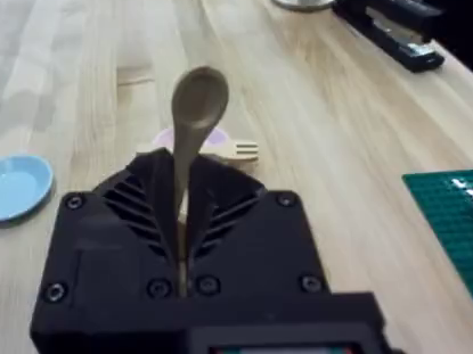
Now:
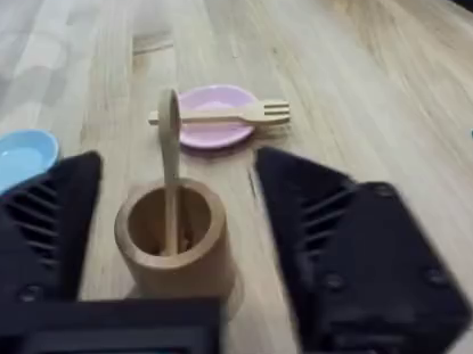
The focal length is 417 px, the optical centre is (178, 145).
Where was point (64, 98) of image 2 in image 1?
[53, 125]
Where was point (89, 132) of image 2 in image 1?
[79, 160]
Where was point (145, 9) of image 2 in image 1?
[126, 41]
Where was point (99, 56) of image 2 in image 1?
[85, 85]
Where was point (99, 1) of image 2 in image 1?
[82, 29]
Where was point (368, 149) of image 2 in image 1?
[321, 187]
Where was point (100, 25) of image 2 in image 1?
[85, 54]
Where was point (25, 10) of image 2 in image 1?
[9, 32]
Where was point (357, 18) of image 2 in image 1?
[314, 67]
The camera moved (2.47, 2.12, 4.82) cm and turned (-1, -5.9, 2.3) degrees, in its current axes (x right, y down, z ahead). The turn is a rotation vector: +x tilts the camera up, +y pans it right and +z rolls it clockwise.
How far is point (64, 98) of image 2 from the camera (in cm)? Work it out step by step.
In image 1: (53, 125)
Lens distortion: small
Corrected for the turn = (53, 125) rotated by (1, 5.9, -2.3) degrees = (98, 122)
Shift in x = 98 − 64 = 34 px
Pixels from centre = 98 − 178 = -80 px
Depth = (focal length × move right − pixels from centre × move ahead) / shift = (417 × 2.47 − (-80) × 4.82) / 34 = (1029.99 − (-385.6)) / 34 = 1415.59 / 34 = 41.6 cm
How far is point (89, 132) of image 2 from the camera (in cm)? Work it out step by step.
In image 1: (79, 160)
Lens distortion: small
Corrected for the turn = (79, 160) rotated by (1, 5.9, -2.3) degrees = (124, 156)
Shift in x = 124 − 89 = 35 px
Pixels from centre = 124 − 178 = -54 px
Depth = (focal length × move right − pixels from centre × move ahead) / shift = (417 × 2.47 − (-54) × 4.82) / 35 = (1029.99 − (-260.28)) / 35 = 1290.27 / 35 = 36.9 cm
